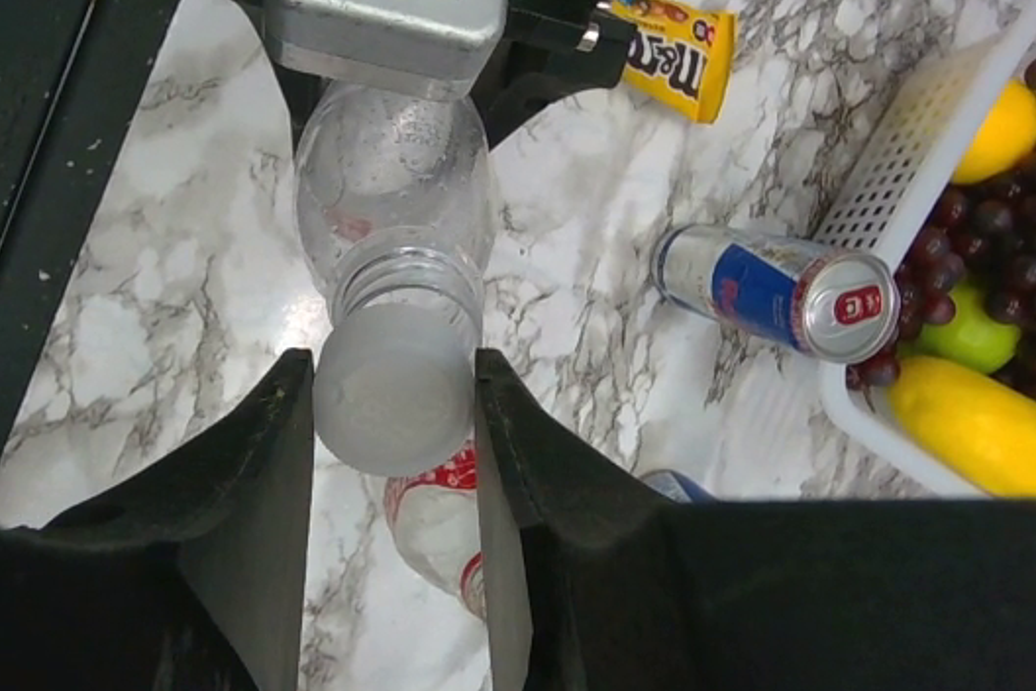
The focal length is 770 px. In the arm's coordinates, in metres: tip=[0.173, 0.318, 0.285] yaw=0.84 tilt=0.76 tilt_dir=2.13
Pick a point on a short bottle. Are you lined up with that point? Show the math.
Short bottle: at (399, 373)
Where the gripper would land, going straight down: (390, 357)
Gap right in the picture ≈ 0.002 m
Gap up in the picture ≈ -0.004 m
Picture right, in the arm's axes = (cos(yaw), sin(yaw)) = (cos(0.84), sin(0.84)) = (0.667, 0.745)
Picture up, in the arm's axes = (-sin(yaw), cos(yaw)) = (-0.745, 0.667)
Move = gap right * picture right + gap up * picture up = 0.002 * (0.667, 0.745) + (-0.004) * (-0.745, 0.667) = (0.004, -0.001) m
Goal = tip + move = (0.173, 0.318) + (0.004, -0.001) = (0.177, 0.317) m
Distance to move = sqrt(0.004^2 + (-0.001)^2) = 0.004 m
Lined up (within 0.02 m)? 0.004 < 0.02, so yes
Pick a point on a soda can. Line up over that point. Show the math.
Soda can: at (813, 299)
Where the gripper would land, going straight down: (390, 357)
Gap right in the picture ≈ 0.218 m
Gap up in the picture ≈ -0.025 m (measured parallel to the ground, though from here the point appears above the landing spot)
Picture right, in the arm's axes = (cos(yaw), sin(yaw)) = (cos(0.84), sin(0.84)) = (0.667, 0.745)
Picture up, in the arm's axes = (-sin(yaw), cos(yaw)) = (-0.745, 0.667)
Move = gap right * picture right + gap up * picture up = 0.218 * (0.667, 0.745) + (-0.025) * (-0.745, 0.667) = (0.164, 0.146) m
Goal = tip + move = (0.173, 0.318) + (0.164, 0.146) = (0.337, 0.464) m
Distance to move = sqrt(0.164^2 + 0.146^2) = 0.220 m
Lined up to begin with (within 0.02 m)? 0.220 >= 0.02, so no
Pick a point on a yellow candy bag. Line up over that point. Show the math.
Yellow candy bag: at (683, 46)
Where the gripper would land, going straight down: (390, 357)
Gap right in the picture ≈ 0.218 m
Gap up in the picture ≈ 0.097 m
Picture right, in the arm's axes = (cos(yaw), sin(yaw)) = (cos(0.84), sin(0.84)) = (0.667, 0.745)
Picture up, in the arm's axes = (-sin(yaw), cos(yaw)) = (-0.745, 0.667)
Move = gap right * picture right + gap up * picture up = 0.218 * (0.667, 0.745) + 0.097 * (-0.745, 0.667) = (0.073, 0.227) m
Goal = tip + move = (0.173, 0.318) + (0.073, 0.227) = (0.246, 0.545) m
Distance to move = sqrt(0.073^2 + 0.227^2) = 0.238 m
Lined up to begin with (within 0.02 m)? 0.238 >= 0.02, so no
